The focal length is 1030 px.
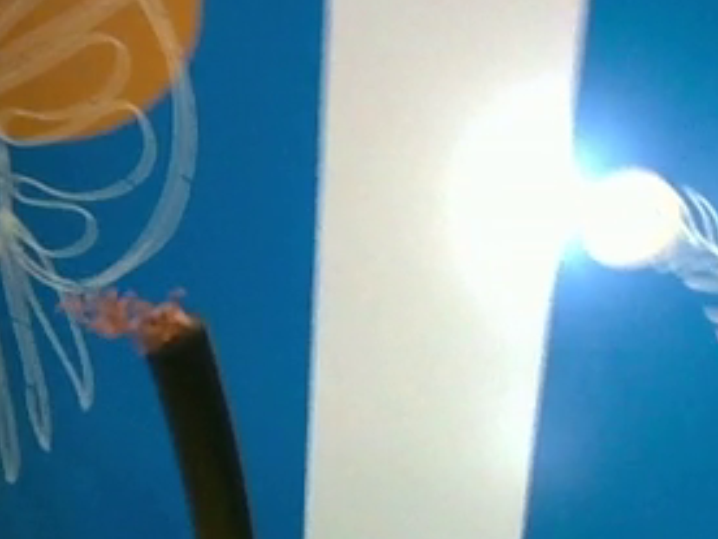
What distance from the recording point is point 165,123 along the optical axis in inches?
21.53

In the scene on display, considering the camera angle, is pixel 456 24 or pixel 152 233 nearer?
pixel 456 24

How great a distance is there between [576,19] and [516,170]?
7.7 cm

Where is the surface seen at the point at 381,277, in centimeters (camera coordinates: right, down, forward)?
(1.0, 0.5, 56.0)

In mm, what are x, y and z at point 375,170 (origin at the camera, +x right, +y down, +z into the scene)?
(7, -51, 546)

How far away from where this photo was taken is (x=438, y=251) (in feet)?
1.818

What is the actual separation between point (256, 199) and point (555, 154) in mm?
155

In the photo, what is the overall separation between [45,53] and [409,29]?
0.193 metres

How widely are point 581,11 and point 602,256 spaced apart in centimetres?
12.2

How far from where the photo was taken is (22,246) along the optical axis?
0.568 m

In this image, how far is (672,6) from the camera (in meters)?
0.519

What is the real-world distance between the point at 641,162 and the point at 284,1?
196 mm

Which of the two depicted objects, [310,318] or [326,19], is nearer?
[326,19]

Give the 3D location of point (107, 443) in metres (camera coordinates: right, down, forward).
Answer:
(-0.151, 0.104, 0.595)

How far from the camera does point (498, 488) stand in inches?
23.00

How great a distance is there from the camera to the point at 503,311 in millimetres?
560

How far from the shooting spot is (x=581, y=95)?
531 millimetres

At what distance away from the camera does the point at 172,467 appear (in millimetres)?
595

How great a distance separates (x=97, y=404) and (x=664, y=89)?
1.146 ft

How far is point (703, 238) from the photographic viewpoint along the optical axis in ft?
1.783

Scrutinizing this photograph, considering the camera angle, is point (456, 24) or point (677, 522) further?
point (677, 522)
